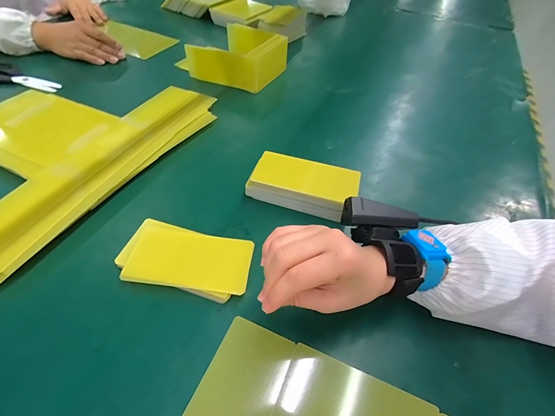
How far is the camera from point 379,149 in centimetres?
51.0

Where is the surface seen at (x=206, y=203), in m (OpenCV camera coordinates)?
(-0.101, -0.005, 0.394)

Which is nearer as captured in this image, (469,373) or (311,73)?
(469,373)

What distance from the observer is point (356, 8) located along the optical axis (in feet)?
3.259

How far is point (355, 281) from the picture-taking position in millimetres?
214

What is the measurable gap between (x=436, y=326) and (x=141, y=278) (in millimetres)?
316

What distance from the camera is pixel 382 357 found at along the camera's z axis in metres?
0.270

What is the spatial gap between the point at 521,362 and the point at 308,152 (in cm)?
38.5

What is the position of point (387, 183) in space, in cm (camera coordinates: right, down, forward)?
(17.2, -3.8, 45.0)

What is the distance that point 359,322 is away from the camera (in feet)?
0.936

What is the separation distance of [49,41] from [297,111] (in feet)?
1.879

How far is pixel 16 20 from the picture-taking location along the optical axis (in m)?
0.603

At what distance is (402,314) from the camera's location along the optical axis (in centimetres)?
29.3

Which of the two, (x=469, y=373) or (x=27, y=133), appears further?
(x=27, y=133)

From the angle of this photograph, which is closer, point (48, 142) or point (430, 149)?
point (48, 142)

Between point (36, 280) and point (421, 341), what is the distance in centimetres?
42.2

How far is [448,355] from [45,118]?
24.96 inches

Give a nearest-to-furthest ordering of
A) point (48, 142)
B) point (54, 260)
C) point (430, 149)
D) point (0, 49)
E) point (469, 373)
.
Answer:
point (469, 373), point (54, 260), point (48, 142), point (430, 149), point (0, 49)

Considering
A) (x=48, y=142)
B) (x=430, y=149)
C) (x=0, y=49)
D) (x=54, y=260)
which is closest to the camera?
(x=54, y=260)

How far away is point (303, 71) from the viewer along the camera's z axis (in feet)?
2.230

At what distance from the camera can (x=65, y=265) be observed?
12.61 inches

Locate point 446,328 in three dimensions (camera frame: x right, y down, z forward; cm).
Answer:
(17.5, 12.6, 29.0)

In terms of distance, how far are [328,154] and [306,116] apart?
11.9cm
